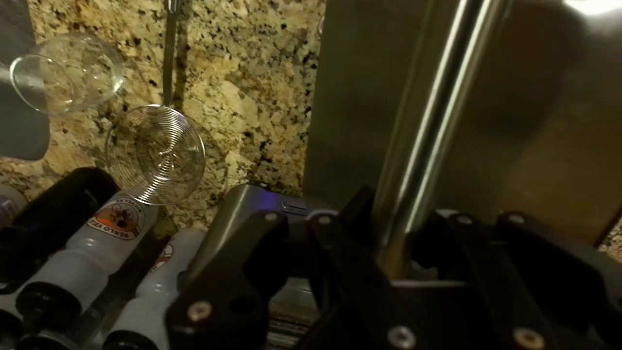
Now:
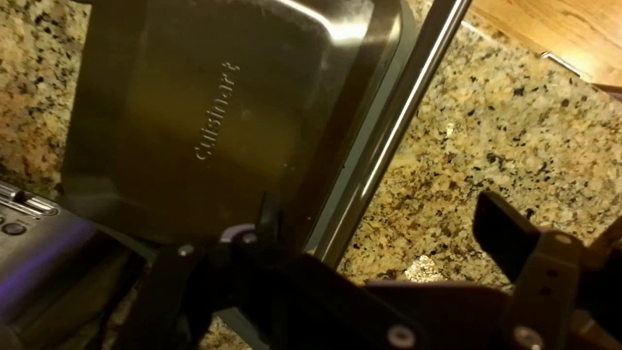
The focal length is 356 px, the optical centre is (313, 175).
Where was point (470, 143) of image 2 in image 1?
out of view
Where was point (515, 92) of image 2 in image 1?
out of view
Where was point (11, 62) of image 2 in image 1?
[283, 100]
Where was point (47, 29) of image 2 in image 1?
[312, 65]
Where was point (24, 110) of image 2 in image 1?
[295, 136]
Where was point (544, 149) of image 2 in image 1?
out of view
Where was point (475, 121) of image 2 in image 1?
out of view
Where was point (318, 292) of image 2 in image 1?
on the gripper
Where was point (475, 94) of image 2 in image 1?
out of view
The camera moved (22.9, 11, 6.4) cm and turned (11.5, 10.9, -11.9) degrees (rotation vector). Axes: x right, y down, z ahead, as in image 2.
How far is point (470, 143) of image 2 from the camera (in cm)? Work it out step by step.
Same point in image 1: out of view, so can't triangulate
Depth ≈ 43.0 cm
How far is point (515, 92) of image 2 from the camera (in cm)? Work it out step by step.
Same point in image 1: out of view, so can't triangulate
Depth ≈ 41.0 cm
